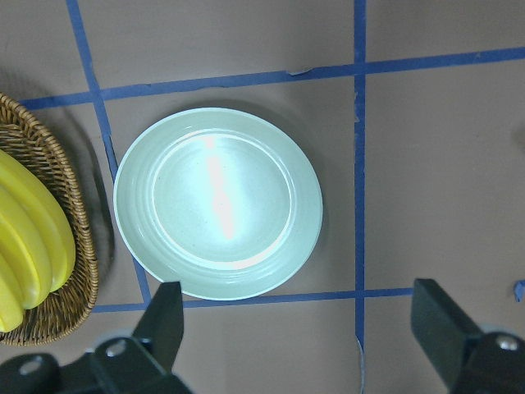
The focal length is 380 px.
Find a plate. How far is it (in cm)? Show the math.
Location: (217, 201)
Edge pixels: (114, 203), (321, 203)
Size in pixels = 321 - 114 = 207 px
Physical size ~ 19.5 cm
Depth = focal length * physical size / size in pixels = 380 * 19.5 / 207 = 35.8 cm
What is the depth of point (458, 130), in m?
0.351
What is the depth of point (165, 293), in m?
0.131
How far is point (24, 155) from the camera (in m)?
0.367
